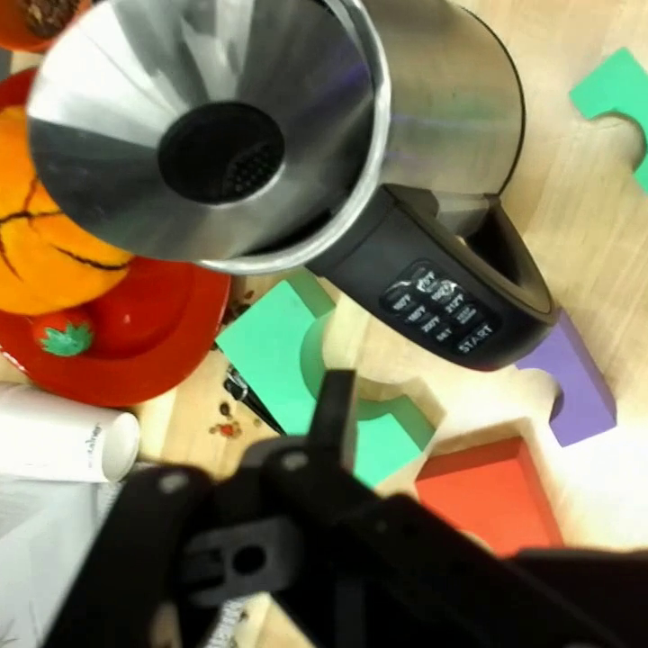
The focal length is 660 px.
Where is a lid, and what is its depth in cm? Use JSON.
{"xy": [199, 109], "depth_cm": 18.6}
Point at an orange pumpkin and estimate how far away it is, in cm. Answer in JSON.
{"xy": [19, 257], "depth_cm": 41.9}
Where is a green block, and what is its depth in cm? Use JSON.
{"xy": [619, 88], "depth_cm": 35.9}
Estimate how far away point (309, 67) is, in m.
0.194
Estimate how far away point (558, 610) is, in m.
0.074
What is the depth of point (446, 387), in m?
0.474
